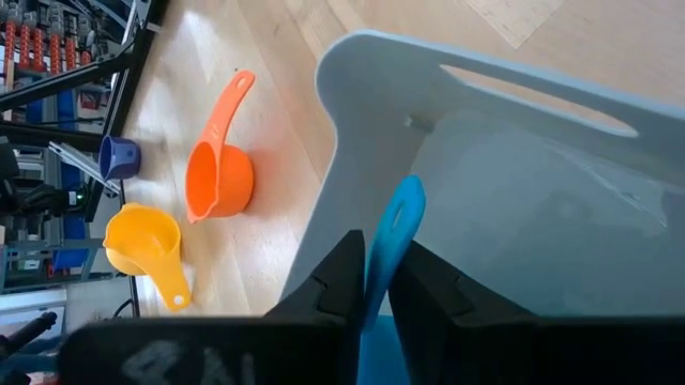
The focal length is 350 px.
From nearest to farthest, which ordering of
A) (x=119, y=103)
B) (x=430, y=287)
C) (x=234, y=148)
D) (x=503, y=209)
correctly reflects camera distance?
1. (x=430, y=287)
2. (x=503, y=209)
3. (x=234, y=148)
4. (x=119, y=103)

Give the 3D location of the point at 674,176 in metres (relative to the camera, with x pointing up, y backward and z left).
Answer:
(0.005, -0.117, -0.114)

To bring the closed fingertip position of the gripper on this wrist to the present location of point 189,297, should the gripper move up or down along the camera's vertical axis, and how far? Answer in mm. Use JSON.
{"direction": "down", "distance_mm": 106}

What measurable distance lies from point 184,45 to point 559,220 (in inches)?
19.71

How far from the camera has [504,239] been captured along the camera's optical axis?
158 millimetres

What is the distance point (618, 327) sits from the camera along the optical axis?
3.4 centimetres

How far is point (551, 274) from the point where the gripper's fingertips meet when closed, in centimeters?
8.6

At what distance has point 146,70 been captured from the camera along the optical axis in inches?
23.72

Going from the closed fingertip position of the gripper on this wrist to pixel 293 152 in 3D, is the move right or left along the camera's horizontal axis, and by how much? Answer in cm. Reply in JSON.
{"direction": "left", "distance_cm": 4.8}

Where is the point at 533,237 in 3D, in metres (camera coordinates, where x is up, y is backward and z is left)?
(-0.020, -0.149, -0.084)

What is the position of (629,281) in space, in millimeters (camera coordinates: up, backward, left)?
(-32, -124, -105)

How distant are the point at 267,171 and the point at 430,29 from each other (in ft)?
0.581

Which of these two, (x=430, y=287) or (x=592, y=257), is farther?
(x=592, y=257)

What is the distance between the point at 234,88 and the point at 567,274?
265 millimetres

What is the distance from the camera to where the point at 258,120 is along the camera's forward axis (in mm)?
322

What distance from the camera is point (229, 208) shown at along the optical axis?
0.992 feet

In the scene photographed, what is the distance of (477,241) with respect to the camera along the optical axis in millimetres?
167

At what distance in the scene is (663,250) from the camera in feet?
0.388

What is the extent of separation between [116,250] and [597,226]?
17.45 inches

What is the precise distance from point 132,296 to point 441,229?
1.987 ft

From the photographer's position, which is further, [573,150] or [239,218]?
[239,218]

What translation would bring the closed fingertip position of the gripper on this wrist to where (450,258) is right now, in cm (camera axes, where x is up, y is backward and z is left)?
(-1.5, -6.7, -4.6)

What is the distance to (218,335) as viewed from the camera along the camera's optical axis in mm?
33

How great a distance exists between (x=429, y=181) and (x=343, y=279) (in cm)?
12.6

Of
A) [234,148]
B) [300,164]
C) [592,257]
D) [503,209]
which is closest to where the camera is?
[592,257]

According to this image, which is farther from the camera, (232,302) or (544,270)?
(232,302)

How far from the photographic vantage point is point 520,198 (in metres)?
0.154
